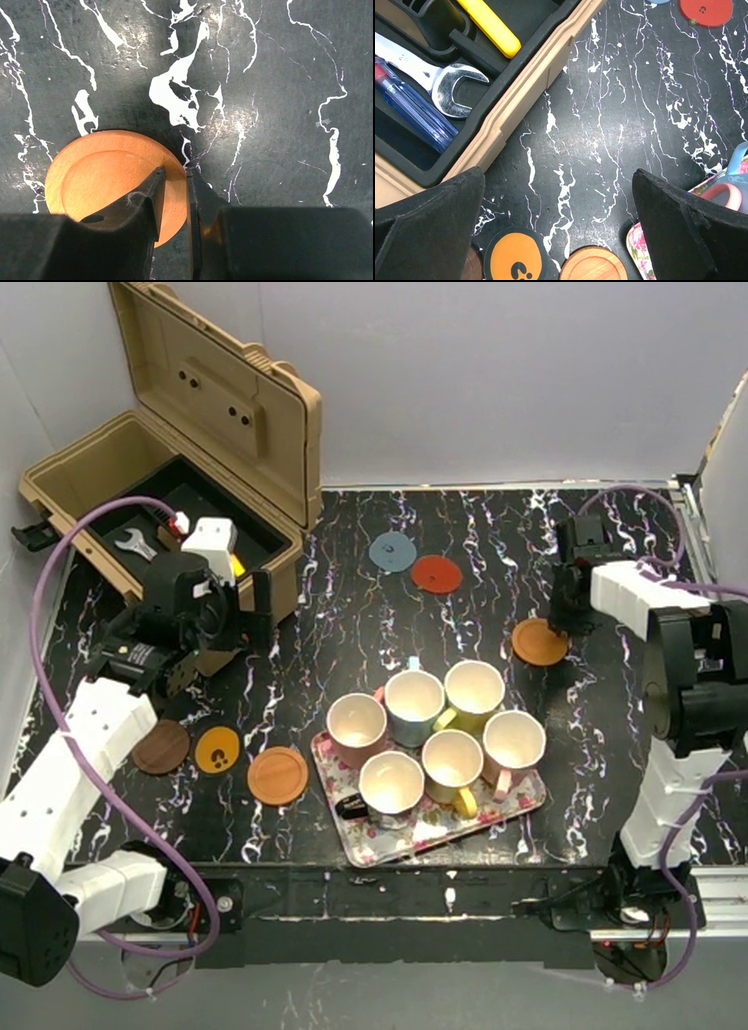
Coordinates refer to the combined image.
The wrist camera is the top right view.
Relative to where the hand is now, is the yellow-orange coaster seen at (x=514, y=258) left or right? Format: JSON
Answer: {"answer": "left"}
Relative to where the hand is now, is the wrench seen at (x=444, y=81) left or right? Format: JSON
Answer: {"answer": "left"}
Relative to where the hand is now, is the open tan toolbox seen at (x=514, y=108) left or right? Format: JSON
Answer: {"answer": "left"}
